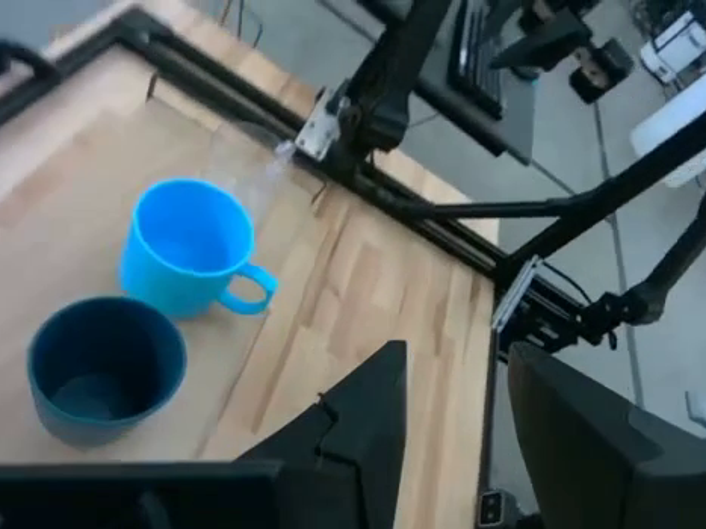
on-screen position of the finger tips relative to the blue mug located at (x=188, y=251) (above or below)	Below
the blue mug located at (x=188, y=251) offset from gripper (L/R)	Left 20.7 centimeters
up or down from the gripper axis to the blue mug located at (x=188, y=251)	Down
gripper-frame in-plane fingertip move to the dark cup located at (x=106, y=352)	Left 22.3 centimeters; down 10.8 centimeters
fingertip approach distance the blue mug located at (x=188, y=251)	30.4 centimeters
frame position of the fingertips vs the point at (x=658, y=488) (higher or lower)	Higher
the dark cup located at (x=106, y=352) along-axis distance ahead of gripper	19.9 centimeters
